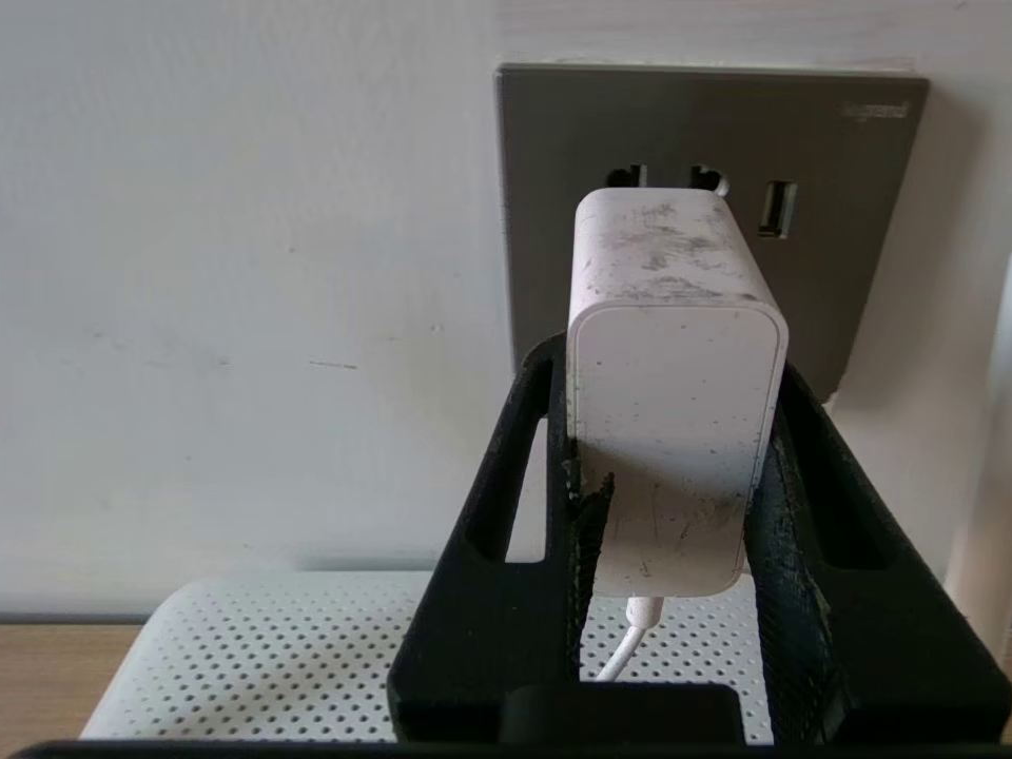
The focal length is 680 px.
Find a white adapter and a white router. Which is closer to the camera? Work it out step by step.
White adapter: at (672, 381), depth ≈ 9.5 cm
White router: at (280, 653), depth ≈ 19.6 cm
Compare the depths: 9.5 < 19.6
Answer: white adapter
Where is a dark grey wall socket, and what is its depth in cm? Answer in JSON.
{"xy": [838, 137], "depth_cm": 14.1}
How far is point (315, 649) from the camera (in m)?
0.198
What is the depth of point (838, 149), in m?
0.143
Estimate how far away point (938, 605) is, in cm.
7.3
